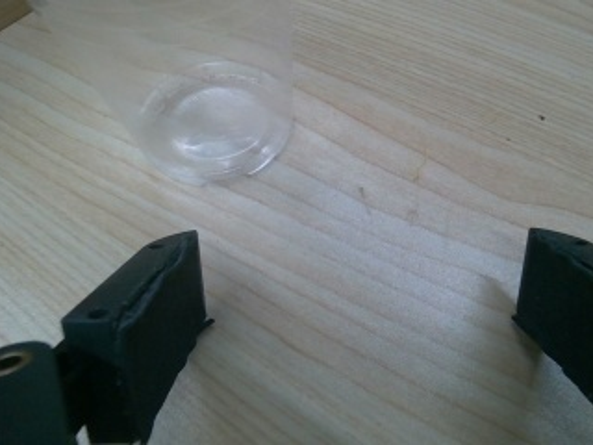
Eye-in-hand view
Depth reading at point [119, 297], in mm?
about 63 mm
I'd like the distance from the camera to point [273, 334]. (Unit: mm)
about 100 mm
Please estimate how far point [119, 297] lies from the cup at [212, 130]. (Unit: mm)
about 65 mm
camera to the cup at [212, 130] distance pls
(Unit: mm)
about 117 mm
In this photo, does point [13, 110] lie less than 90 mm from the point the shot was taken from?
no
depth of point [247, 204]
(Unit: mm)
about 119 mm
